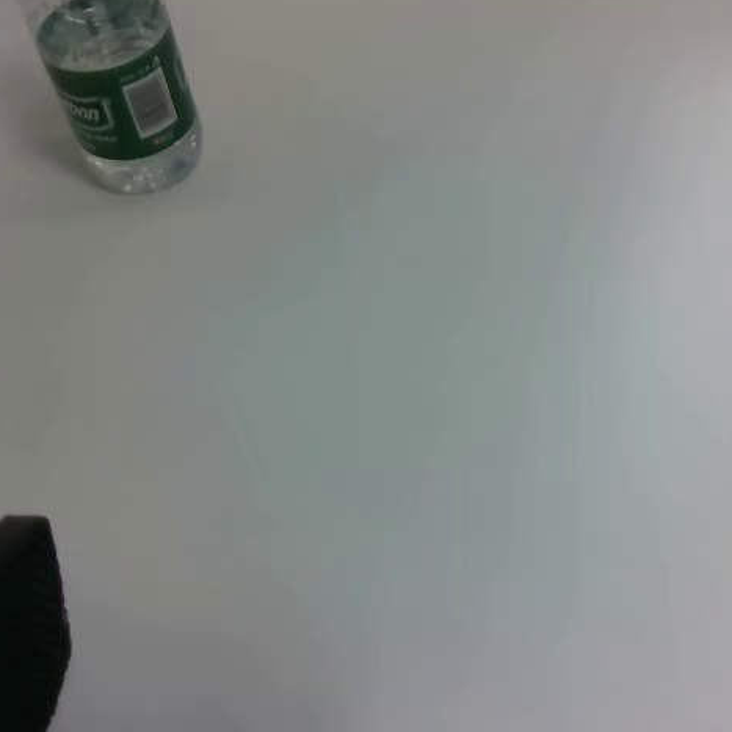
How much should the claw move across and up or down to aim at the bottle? left by 13.3 cm and up by 4.1 cm
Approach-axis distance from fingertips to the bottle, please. about 32.1 cm
